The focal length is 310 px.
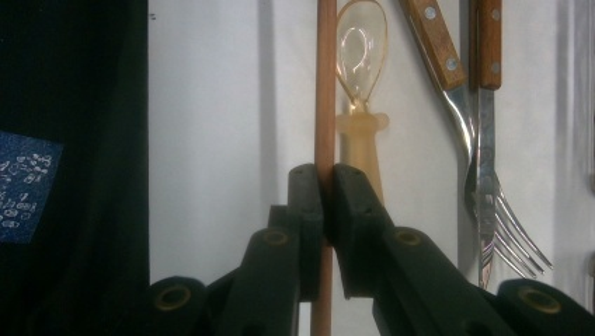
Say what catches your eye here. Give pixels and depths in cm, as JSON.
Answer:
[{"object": "brown chopstick", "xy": [322, 84], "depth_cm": 8.8}]

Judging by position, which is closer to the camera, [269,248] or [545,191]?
[269,248]

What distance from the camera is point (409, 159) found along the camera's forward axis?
0.522 ft

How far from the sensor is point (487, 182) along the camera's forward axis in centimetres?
15.9

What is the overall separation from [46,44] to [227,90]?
0.093 m

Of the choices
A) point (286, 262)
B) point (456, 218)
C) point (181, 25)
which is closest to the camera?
point (286, 262)

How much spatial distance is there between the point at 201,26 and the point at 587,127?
0.221 m

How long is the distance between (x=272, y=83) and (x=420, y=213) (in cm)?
10.1

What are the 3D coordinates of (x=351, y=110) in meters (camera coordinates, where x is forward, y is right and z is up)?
(0.151, 0.027, 0.029)

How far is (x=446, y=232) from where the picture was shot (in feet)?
0.537

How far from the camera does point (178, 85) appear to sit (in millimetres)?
139

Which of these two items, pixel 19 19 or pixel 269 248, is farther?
pixel 19 19

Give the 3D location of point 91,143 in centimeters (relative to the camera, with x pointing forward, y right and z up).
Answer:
(16.3, -11.0, 1.3)

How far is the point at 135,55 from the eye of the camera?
143mm

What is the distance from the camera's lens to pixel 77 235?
16.9 cm

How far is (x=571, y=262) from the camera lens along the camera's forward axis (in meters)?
0.177

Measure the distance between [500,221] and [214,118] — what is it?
0.532ft

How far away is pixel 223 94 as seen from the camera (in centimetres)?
14.2
